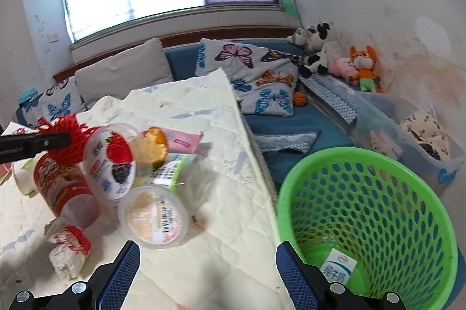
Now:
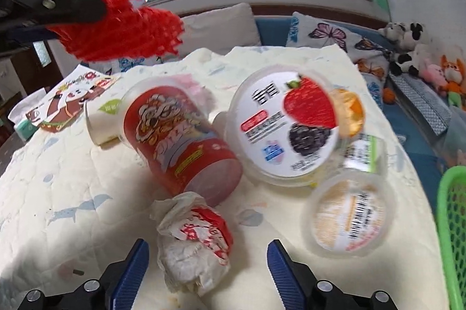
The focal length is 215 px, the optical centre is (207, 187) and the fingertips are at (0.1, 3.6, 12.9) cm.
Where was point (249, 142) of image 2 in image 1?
[94, 181]
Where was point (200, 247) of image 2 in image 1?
[64, 246]
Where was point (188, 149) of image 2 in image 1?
[60, 192]
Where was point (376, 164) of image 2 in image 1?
[177, 178]
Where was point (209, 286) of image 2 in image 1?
[74, 269]
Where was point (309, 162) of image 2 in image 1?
[124, 187]
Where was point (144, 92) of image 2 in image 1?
[41, 157]
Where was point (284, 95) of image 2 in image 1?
[106, 147]
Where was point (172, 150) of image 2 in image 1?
[53, 194]
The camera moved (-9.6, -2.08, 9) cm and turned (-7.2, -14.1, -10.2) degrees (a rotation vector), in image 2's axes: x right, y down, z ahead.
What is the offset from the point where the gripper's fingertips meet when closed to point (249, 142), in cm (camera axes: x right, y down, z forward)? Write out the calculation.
Same point in image 1: (94, 181)
Lens distortion: too large to triangulate
Depth ≈ 15.3 cm
Right of the camera = (x - centre x) * depth / focal length = (249 - 207) * 15.3 / 215 = 3.0 cm
Down from the camera = (y - centre y) * depth / focal length = (142 - 187) * 15.3 / 215 = -3.2 cm
Offset = (right, down, depth) - fingertips = (3.0, -3.2, 15.3) - (0.1, 3.6, 12.9) = (2.9, -6.8, 2.4) cm
Between the fingers? no
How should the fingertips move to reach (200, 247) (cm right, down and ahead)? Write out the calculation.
Same point in image 1: (64, 246)
Lens distortion: too large to triangulate
Depth ≈ 11.4 cm
Right of the camera = (x - centre x) * depth / focal length = (200 - 207) * 11.4 / 215 = -0.4 cm
Down from the camera = (y - centre y) * depth / focal length = (247 - 187) * 11.4 / 215 = 3.2 cm
Offset = (right, down, depth) - fingertips = (-0.4, 3.2, 11.4) - (0.1, 3.6, 12.9) = (-0.5, -0.4, -1.5) cm
Between the fingers? yes
